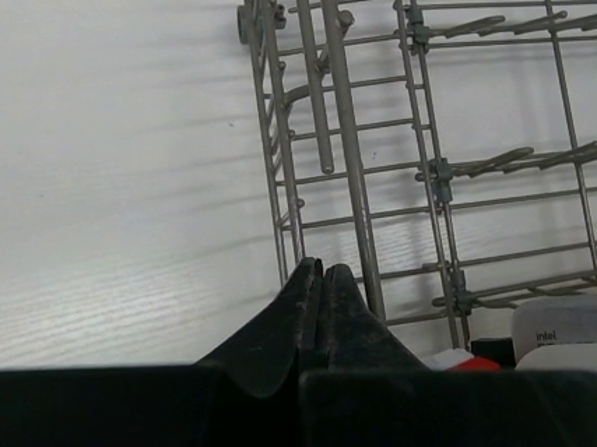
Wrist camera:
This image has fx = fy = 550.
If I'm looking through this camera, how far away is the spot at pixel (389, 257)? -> 37.2 cm
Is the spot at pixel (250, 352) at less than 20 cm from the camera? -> yes
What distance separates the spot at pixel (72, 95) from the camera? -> 37.8 cm
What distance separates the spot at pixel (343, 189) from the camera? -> 37.3 cm
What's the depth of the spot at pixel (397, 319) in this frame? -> 36.6 cm
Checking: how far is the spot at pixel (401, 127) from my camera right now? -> 38.3 cm
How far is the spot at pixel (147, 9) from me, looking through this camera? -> 39.1 cm
